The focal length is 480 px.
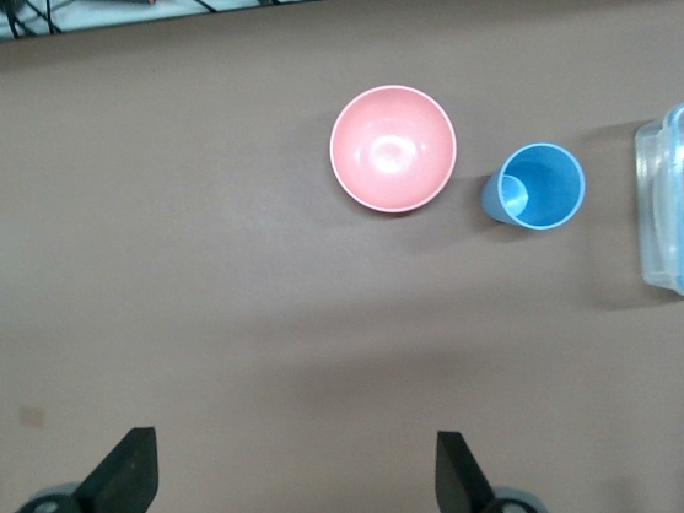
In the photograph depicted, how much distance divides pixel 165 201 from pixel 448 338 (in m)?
0.375

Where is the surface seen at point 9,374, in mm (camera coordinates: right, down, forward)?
(-408, 145, 565)

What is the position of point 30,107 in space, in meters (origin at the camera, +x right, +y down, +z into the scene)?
(-0.374, -0.179, 0.562)

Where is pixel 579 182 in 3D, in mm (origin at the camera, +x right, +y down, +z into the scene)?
(227, -71, 460)

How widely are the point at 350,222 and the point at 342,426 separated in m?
0.245

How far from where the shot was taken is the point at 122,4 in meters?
0.560

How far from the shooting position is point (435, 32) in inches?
22.16

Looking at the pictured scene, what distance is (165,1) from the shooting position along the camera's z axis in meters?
0.561

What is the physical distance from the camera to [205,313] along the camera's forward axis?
56.5cm

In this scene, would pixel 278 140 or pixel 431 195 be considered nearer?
pixel 431 195

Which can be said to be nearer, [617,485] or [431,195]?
[431,195]

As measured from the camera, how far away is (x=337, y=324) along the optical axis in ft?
1.858

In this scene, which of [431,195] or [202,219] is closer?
[431,195]

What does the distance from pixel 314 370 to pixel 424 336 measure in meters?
0.136

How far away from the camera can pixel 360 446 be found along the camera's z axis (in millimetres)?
568

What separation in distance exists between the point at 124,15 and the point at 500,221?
0.508m

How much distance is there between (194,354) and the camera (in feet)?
1.855

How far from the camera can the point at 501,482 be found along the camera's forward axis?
570mm

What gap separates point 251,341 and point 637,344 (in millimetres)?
463

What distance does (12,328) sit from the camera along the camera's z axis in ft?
1.851

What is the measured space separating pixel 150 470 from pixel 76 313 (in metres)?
0.496
